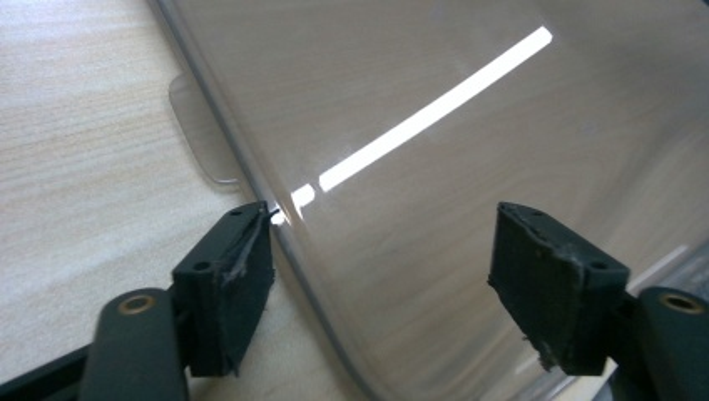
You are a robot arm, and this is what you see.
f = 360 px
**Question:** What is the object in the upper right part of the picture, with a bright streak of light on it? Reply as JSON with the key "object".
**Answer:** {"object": "clear plastic lid or container"}

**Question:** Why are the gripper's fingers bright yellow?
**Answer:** They aren't yellow; they're black.

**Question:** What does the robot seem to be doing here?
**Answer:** Possibly reaching to grip a clear plastic item's edge.

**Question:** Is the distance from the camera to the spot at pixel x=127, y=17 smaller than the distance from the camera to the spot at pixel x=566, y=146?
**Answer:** Yes

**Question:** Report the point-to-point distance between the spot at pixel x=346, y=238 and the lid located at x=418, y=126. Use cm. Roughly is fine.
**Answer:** 7 cm

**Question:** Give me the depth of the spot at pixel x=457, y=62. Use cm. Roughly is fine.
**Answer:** 19 cm

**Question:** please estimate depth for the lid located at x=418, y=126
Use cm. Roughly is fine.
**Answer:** 16 cm

